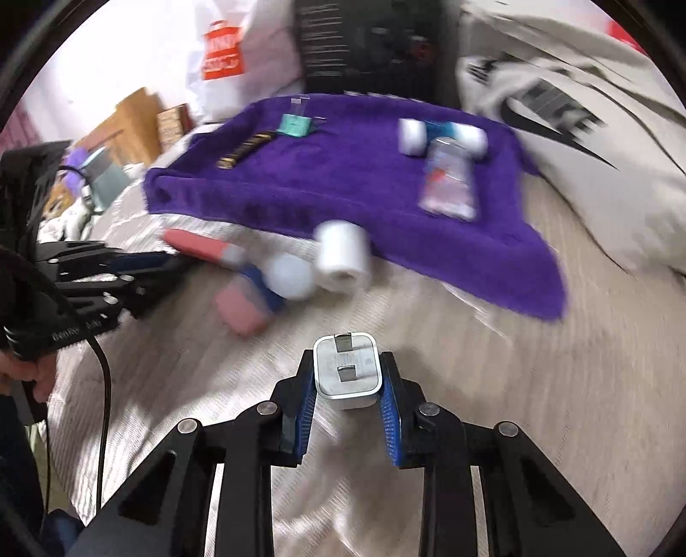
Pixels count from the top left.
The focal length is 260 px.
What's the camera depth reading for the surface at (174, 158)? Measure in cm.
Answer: 31.6
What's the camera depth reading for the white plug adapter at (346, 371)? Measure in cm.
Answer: 10.0
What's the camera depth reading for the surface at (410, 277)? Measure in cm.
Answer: 15.8
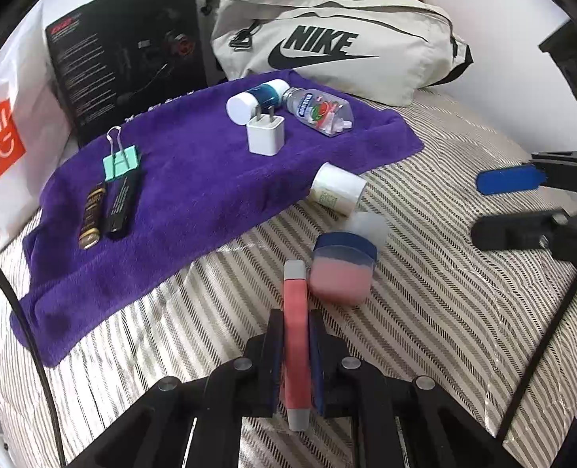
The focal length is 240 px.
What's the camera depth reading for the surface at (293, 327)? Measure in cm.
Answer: 10.7
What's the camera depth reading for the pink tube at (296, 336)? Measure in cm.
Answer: 10.4
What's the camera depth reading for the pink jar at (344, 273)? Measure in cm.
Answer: 12.3
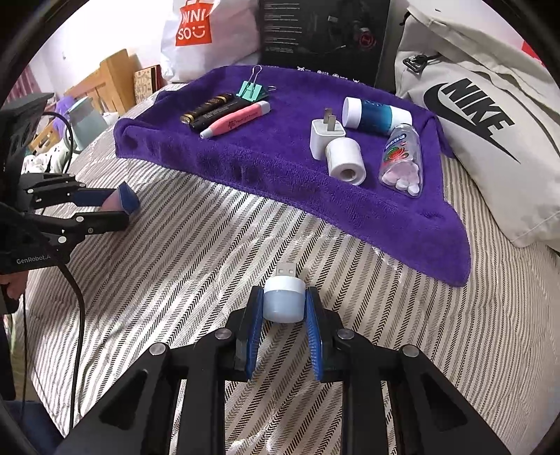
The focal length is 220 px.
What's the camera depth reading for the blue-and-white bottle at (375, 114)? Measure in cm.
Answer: 18.2
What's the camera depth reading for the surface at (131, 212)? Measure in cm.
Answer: 15.4
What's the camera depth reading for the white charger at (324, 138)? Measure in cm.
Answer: 16.0
